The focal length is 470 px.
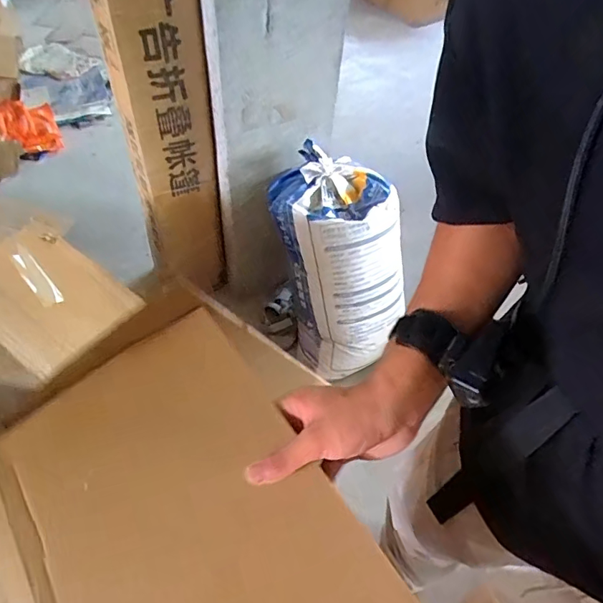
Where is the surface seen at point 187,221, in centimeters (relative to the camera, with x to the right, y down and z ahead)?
(-35.8, -25.1, 149.4)

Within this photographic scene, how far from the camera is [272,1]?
1.065 meters

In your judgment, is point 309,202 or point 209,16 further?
point 309,202

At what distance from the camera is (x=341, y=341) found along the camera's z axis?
4.512ft

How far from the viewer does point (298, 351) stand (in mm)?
1483

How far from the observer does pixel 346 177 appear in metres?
1.272

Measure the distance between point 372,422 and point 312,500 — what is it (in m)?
0.111

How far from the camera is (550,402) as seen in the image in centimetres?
41.0

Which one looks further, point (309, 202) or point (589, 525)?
point (309, 202)

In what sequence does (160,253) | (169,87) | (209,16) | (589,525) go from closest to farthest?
(589,525) < (209,16) < (169,87) < (160,253)

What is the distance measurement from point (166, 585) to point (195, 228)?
126.4 centimetres

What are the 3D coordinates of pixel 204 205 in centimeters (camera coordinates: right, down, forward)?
(-29.9, -29.7, 146.3)

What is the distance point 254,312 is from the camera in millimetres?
1757

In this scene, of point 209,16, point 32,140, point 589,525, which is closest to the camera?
point 589,525

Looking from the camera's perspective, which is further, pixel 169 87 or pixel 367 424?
pixel 169 87

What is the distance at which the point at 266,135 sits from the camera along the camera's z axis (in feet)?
4.021

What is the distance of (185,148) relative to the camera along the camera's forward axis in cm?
126.9

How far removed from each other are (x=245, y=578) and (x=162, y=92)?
3.541ft

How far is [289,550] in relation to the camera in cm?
40.7

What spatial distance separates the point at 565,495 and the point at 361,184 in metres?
0.975

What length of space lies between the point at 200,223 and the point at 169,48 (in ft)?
1.627

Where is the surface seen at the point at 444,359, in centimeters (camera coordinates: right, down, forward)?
(11.7, 4.7, 38.7)

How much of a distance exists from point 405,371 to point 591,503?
0.196m
